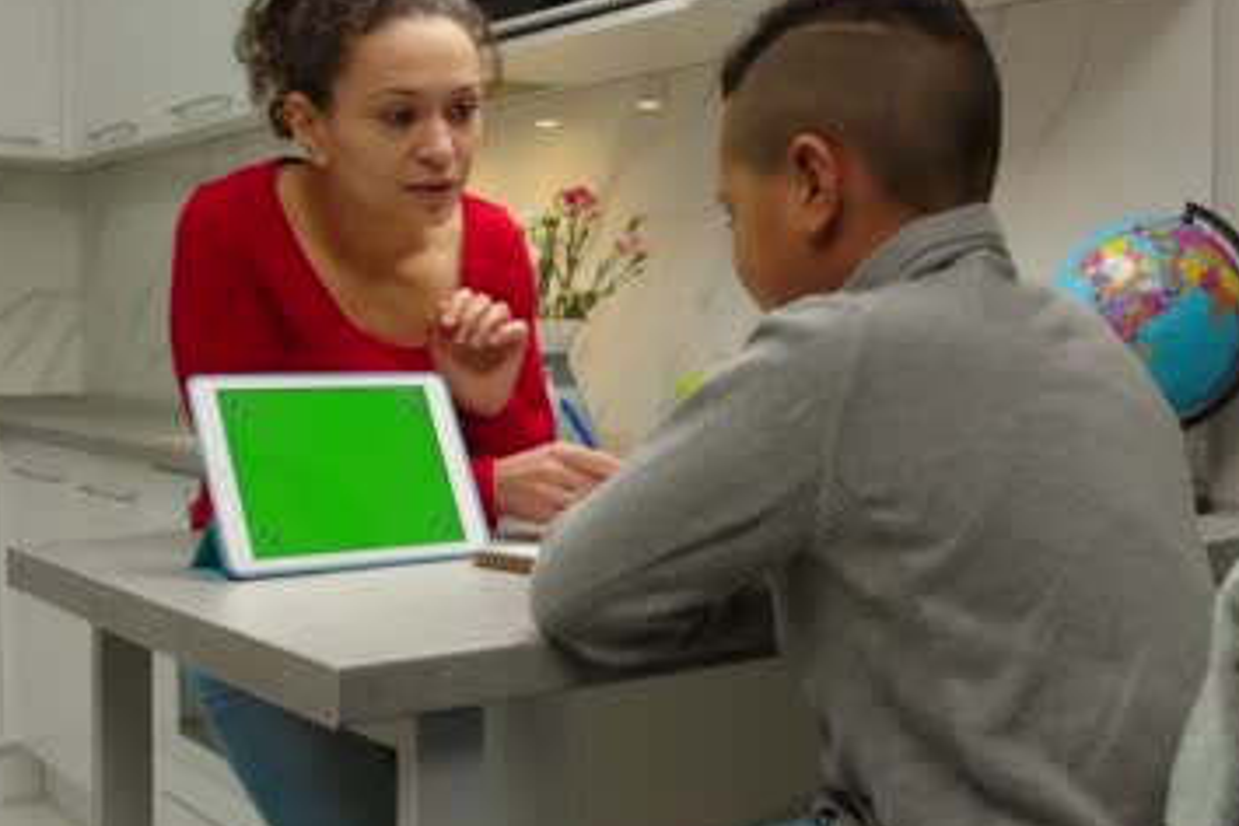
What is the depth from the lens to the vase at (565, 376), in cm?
233.2
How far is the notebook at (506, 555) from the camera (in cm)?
117.5
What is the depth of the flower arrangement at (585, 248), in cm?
258.1
